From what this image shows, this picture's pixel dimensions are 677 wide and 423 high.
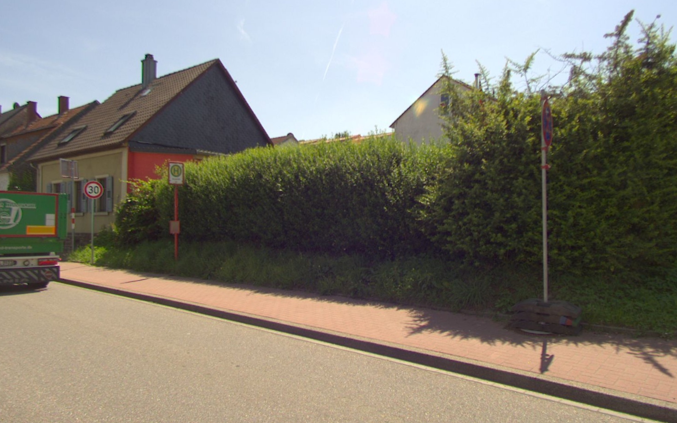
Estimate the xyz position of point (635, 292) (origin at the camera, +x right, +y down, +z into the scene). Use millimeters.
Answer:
(4121, 1086, 6420)

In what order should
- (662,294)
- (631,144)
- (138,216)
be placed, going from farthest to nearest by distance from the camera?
1. (138,216)
2. (631,144)
3. (662,294)

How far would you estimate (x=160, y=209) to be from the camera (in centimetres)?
1431

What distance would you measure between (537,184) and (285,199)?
581 centimetres

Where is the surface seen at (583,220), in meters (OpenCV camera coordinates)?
(3.53, 0.13, 6.68)

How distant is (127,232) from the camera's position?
16.0 meters

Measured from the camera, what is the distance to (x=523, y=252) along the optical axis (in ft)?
23.1

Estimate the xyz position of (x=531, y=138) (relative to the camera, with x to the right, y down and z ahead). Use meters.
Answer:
(2.90, -1.07, 6.93)

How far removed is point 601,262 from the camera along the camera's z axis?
6753mm

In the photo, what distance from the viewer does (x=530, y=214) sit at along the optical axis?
678cm

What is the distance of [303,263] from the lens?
9753 millimetres

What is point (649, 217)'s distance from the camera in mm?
6638

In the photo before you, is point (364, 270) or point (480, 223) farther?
point (364, 270)

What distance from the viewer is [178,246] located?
42.2 feet

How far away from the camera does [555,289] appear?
22.0 feet

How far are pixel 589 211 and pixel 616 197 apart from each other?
1.58ft

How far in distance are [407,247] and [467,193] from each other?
1.74m

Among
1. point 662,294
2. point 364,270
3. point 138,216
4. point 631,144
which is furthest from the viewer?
point 138,216

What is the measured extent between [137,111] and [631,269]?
2219 cm

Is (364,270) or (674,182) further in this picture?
(364,270)

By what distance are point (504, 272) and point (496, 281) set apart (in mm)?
222

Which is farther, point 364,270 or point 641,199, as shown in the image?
point 364,270

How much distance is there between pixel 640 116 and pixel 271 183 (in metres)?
7.29
